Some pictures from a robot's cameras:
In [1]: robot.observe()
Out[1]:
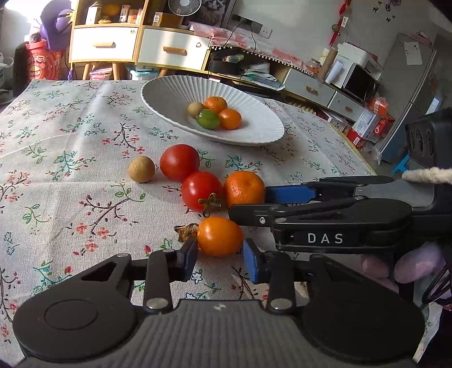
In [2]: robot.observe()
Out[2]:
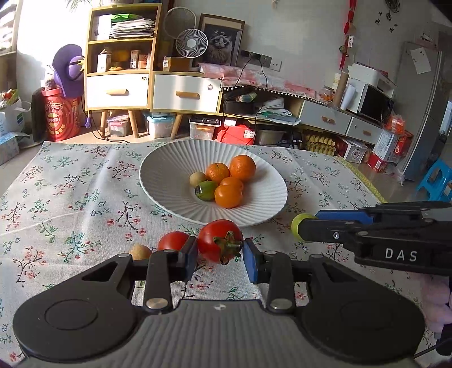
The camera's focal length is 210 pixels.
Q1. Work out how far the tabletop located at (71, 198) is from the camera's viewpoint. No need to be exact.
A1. 243mm

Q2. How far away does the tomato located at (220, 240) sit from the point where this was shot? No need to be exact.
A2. 139mm

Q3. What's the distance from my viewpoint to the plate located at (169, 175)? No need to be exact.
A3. 291mm

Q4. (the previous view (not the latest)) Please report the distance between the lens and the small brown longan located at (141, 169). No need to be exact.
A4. 175mm

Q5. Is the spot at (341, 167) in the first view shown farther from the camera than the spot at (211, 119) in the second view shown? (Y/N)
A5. N

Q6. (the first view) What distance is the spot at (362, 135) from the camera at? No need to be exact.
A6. 1499mm

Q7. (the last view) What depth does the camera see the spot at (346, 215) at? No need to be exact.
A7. 157mm

